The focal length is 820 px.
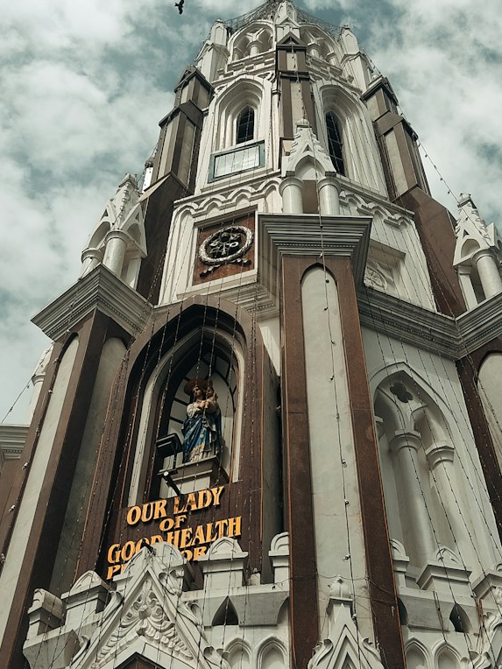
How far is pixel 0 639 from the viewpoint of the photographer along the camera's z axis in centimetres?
1209

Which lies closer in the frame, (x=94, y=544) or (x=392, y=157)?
(x=94, y=544)

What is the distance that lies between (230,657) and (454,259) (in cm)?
1274

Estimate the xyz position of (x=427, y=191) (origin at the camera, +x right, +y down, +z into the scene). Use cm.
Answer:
(532, -430, 2471)

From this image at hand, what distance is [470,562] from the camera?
549 inches

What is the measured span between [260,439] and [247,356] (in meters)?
2.13

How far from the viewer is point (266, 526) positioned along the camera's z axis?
12561mm

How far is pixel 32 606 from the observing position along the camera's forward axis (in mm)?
12140

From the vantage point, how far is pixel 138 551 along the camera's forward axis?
12356 mm

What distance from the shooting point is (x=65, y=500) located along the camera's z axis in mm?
14052

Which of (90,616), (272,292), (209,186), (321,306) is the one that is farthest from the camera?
(209,186)

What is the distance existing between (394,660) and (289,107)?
18.9 metres

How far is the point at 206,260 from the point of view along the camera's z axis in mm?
20381

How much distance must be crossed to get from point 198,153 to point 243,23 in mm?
12820

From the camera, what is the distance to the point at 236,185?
23093mm

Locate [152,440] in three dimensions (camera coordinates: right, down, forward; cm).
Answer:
(-187, 202, 1553)

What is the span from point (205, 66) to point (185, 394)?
19.1 metres

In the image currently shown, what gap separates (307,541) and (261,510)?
156cm

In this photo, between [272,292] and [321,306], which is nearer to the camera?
[321,306]

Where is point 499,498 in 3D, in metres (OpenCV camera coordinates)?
(4.70, 3.10, 15.31)

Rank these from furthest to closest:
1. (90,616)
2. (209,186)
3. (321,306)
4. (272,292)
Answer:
(209,186) → (272,292) → (321,306) → (90,616)

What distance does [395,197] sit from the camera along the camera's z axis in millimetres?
24739

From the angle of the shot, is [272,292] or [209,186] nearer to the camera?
[272,292]
